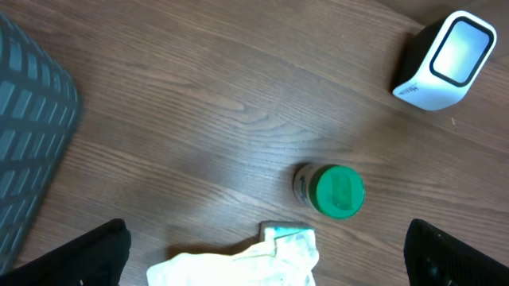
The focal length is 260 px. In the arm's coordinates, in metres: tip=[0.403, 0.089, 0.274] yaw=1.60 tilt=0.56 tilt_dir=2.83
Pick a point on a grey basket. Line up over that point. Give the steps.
Grey basket: at (40, 98)
Spot straight below the gripper: (214, 180)
Gap right in the image: about -0.158 m
Gap up in the image: about 0.081 m
Image right, in the arm's axes = (cos(yaw), sin(yaw)) = (cos(1.60), sin(1.60)) = (-0.029, 1.000)
Image up, in the arm's axes = (-sin(yaw), cos(yaw)) = (-1.000, -0.029)
Move = gap right * image right + gap up * image up = -0.158 * (-0.029, 1.000) + 0.081 * (-1.000, -0.029) = (-0.076, -0.160) m
Goal = tip + move = (0.403, 0.089) + (-0.076, -0.160) = (0.327, -0.071) m
Length of the move = sqrt((-0.076)^2 + (-0.160)^2) = 0.177 m
Lined up before moving (within 0.02 m)? 0.177 >= 0.02, so no
